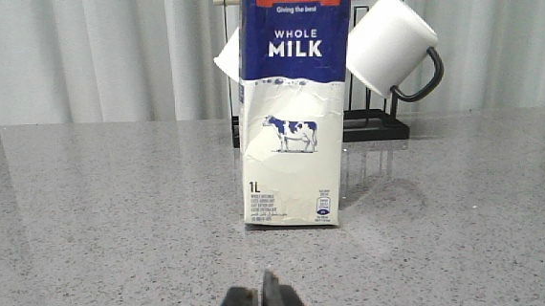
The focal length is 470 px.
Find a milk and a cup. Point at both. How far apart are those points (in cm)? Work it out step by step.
Milk: pixel (293, 40), depth: about 31.2 cm
Cup: pixel (390, 40), depth: about 52.3 cm
Gap in the image plane: about 14.4 cm
Depth gap = 52.3 - 31.2 = 21.1 cm
Total distance = sqrt(gap in the image plane^2 + depth gap^2) = sqrt(14.4^2 + 21.1^2) = 25.5 cm
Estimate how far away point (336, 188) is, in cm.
34.8
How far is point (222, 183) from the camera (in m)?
0.470
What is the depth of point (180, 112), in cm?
75.4
